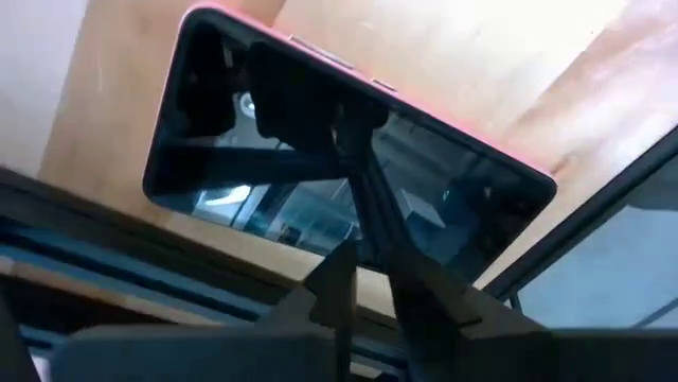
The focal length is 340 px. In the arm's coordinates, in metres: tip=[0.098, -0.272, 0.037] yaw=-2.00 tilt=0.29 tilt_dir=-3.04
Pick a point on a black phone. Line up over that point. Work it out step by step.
Black phone: pixel (317, 138)
Spot straight below the gripper: (352, 188)
Gap right in the picture ≈ -0.014 m
Gap up in the picture ≈ 0.022 m
Picture right, in the arm's axes = (cos(yaw), sin(yaw)) = (cos(-2.00), sin(-2.00)) = (-0.416, -0.909)
Picture up, in the arm's axes = (-sin(yaw), cos(yaw)) = (0.909, -0.416)
Move = gap right × picture right + gap up × picture up = -0.014 × (-0.416, -0.909) + 0.022 × (0.909, -0.416) = (0.026, 0.004) m
Target = tip + move = (0.098, -0.272) + (0.026, 0.004) = (0.124, -0.268) m
Length of the move = √(0.026² + 0.004²) = 0.026 m
Lined up already (within 0.02 m)? 0.026 ≥ 0.02, so no
